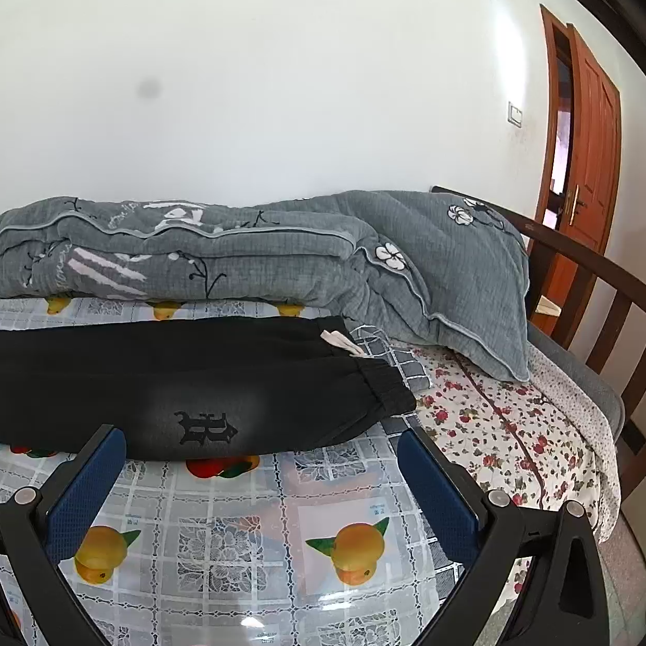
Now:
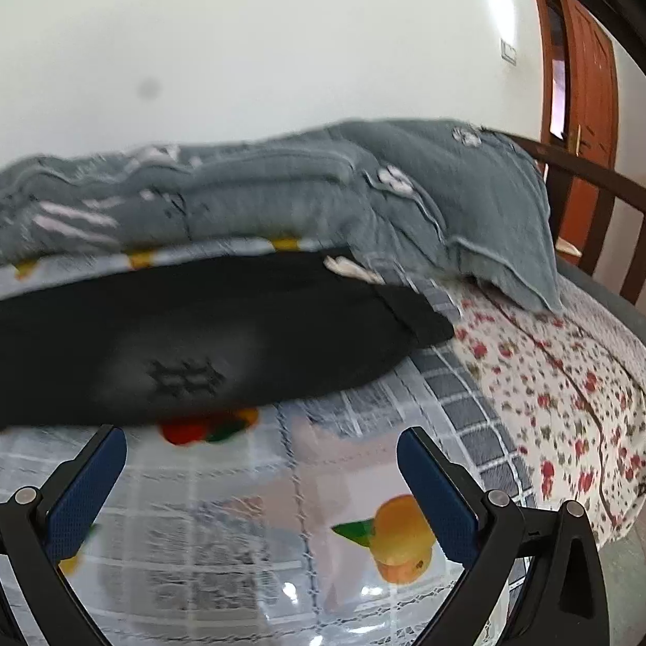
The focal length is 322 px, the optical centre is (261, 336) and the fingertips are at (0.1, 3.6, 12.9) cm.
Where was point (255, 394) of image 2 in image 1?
[258, 445]
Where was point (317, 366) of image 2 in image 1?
[306, 427]
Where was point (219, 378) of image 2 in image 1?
[232, 430]
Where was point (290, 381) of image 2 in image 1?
[285, 435]
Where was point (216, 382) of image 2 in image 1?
[229, 433]
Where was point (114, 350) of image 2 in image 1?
[148, 399]
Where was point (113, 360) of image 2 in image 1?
[147, 408]
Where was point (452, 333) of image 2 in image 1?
[416, 404]
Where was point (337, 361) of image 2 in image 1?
[321, 424]
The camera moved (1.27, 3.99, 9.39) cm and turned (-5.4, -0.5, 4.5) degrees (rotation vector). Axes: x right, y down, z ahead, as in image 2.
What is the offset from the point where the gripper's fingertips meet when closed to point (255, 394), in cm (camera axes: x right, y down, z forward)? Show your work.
Same point in image 1: (258, 445)
Lens distortion: too large to triangulate
Depth ≈ 24.9 cm
Right of the camera = (x - centre x) × depth / focal length = (255 - 261) × 24.9 / 322 = -0.5 cm
Down from the camera = (y - centre y) × depth / focal length = (394 - 336) × 24.9 / 322 = 4.5 cm
From the fingertips = (right, down, depth) - fingertips = (-0.5, 4.5, 24.9) - (0.1, 3.6, 12.9) = (-0.6, 0.9, 12.0) cm
Would the fingertips close on that exact spot? no
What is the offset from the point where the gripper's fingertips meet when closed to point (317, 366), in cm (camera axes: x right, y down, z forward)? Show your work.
Same point in image 1: (306, 427)
Lens distortion: too large to triangulate
Depth ≈ 26.7 cm
Right of the camera = (x - centre x) × depth / focal length = (317 - 261) × 26.7 / 322 = 4.6 cm
Down from the camera = (y - centre y) × depth / focal length = (366 - 336) × 26.7 / 322 = 2.5 cm
From the fingertips = (right, down, depth) - fingertips = (4.6, 2.5, 26.7) - (0.1, 3.6, 12.9) = (4.5, -1.1, 13.8) cm
Would the fingertips close on that exact spot? no
